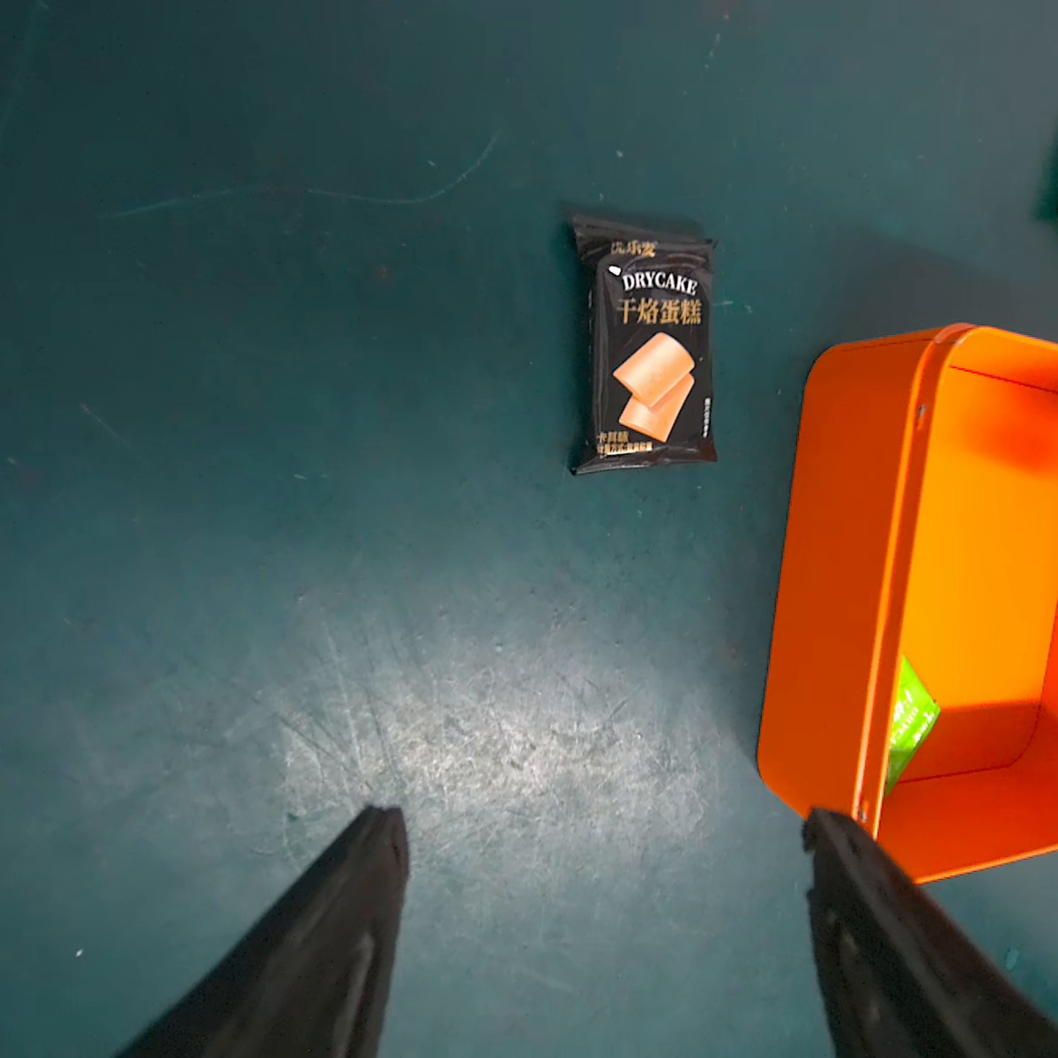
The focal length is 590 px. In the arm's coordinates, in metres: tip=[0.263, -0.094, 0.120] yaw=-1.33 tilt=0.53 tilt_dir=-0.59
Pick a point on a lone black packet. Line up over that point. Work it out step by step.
Lone black packet: pixel (644, 346)
Going straight down, the gripper lands at: (475, 642)
Error right in the picture ≈ 0.053 m
Error up in the picture ≈ 0.089 m
Picture right, in the arm's axes = (cos(yaw), sin(yaw)) = (cos(-1.33), sin(-1.33)) = (0.238, -0.971)
Picture up, in the arm's axes = (-sin(yaw), cos(yaw)) = (0.971, 0.238)
Move = error right × picture right + error up × picture up = 0.053 × (0.238, -0.971) + 0.089 × (0.971, 0.238) = (0.099, -0.030) m
Goal = tip + move = (0.263, -0.094) + (0.099, -0.030) = (0.362, -0.124) m
Distance to move = √(0.099² + (-0.030)²) = 0.103 m
Lined up before the move (within 0.02 m)? 0.103 ≥ 0.02, so no
